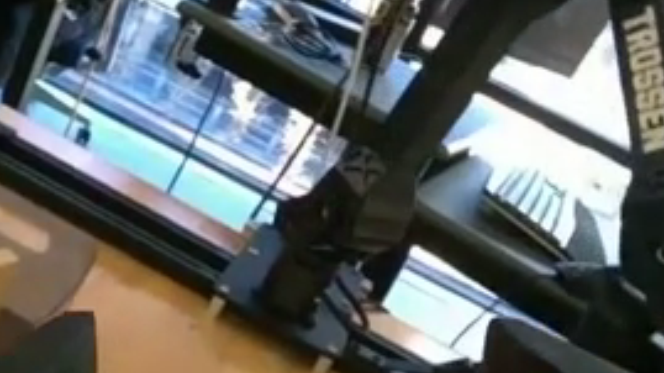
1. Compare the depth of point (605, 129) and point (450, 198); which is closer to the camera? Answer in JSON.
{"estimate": "point (450, 198)"}
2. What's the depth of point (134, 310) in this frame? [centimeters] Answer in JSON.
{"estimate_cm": 65.4}
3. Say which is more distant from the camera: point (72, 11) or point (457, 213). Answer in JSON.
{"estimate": "point (72, 11)"}
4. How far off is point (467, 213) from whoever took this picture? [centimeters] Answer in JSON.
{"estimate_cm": 114.7}
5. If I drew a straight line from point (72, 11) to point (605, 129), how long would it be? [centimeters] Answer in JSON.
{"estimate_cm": 224.6}
